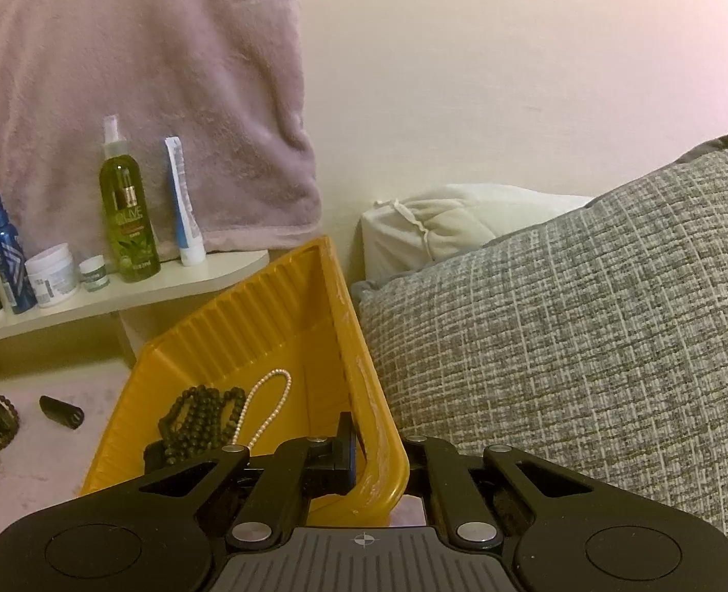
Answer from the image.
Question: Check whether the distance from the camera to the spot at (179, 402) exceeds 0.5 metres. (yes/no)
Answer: No

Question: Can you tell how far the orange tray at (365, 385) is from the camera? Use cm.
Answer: 12.5 centimetres

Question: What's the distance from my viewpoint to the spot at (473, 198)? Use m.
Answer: 0.362 metres

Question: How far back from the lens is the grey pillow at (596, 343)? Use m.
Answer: 0.193 metres

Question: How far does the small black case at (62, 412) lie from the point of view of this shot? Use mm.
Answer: 289 millimetres

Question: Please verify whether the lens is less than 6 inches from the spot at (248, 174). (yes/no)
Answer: No

